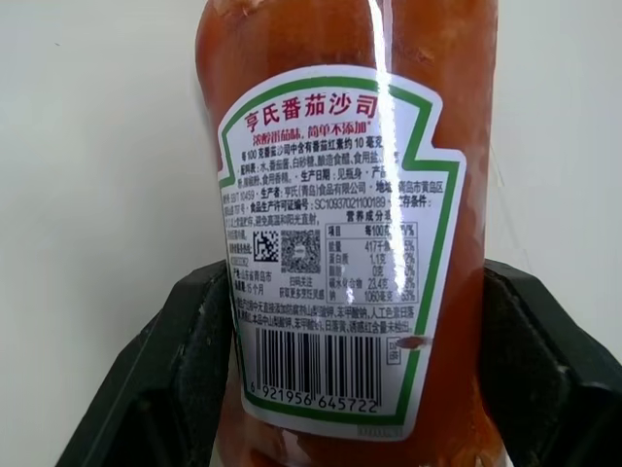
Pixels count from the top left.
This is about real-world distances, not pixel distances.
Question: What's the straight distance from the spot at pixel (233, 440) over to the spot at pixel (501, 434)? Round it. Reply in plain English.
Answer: The direct distance between the spot at pixel (233, 440) and the spot at pixel (501, 434) works out to 5 centimetres.

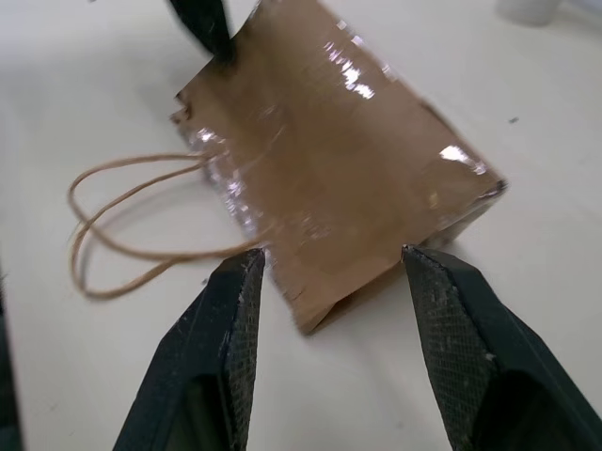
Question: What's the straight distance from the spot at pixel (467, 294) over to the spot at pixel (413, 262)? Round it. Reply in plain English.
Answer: The direct distance between the spot at pixel (467, 294) and the spot at pixel (413, 262) works out to 3 centimetres.

